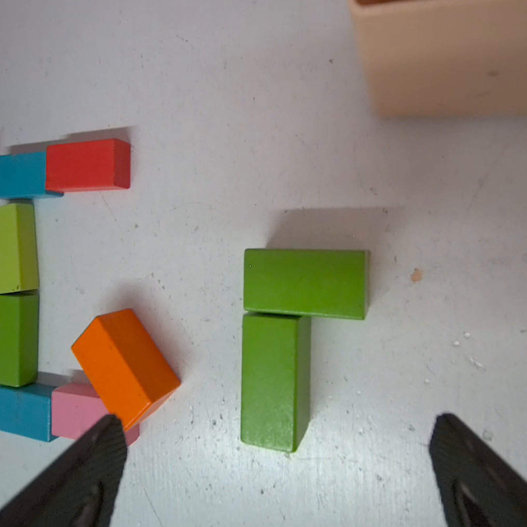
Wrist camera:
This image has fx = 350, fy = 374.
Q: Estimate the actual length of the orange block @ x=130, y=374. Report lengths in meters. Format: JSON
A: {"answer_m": 0.062}
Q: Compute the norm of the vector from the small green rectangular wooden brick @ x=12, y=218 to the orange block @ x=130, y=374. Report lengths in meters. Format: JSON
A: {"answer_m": 0.148}
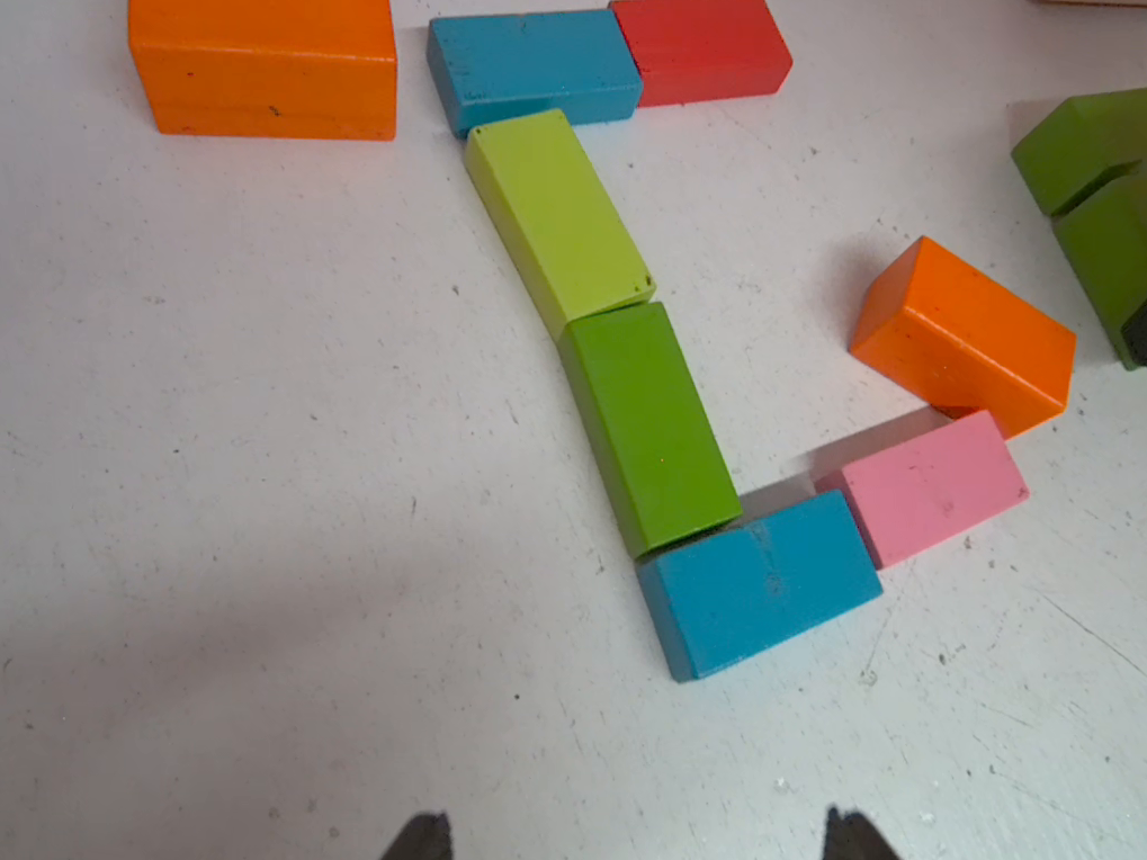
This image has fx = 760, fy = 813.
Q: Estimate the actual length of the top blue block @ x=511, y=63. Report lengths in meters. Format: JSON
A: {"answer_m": 0.061}
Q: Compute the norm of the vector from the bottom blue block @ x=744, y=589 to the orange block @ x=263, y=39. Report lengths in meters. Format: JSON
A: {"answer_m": 0.172}
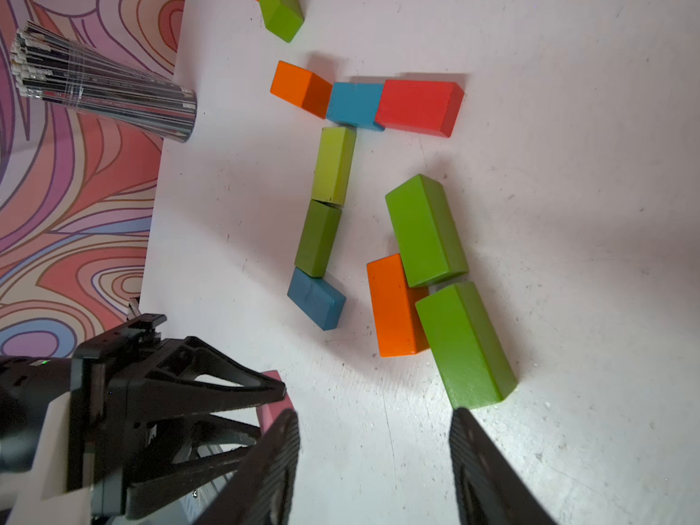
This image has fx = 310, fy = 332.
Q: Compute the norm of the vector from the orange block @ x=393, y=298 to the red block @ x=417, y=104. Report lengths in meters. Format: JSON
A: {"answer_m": 0.125}
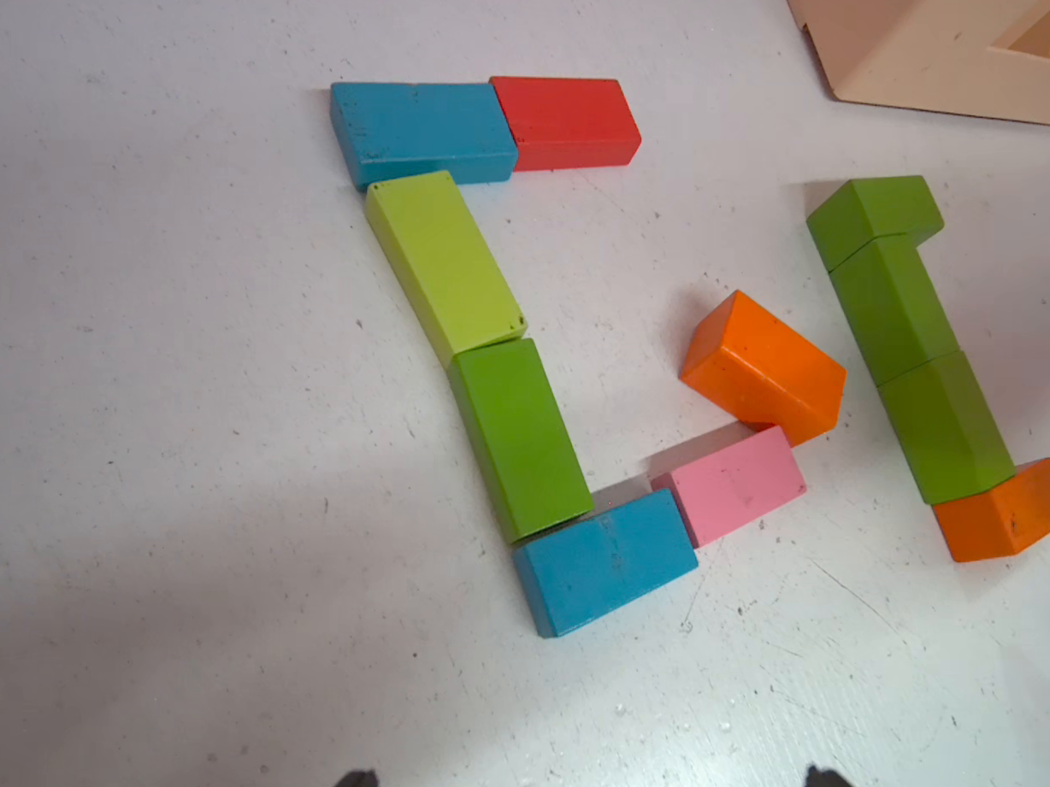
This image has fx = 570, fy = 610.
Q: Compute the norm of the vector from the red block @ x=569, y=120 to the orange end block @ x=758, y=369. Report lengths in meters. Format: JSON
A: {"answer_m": 0.121}
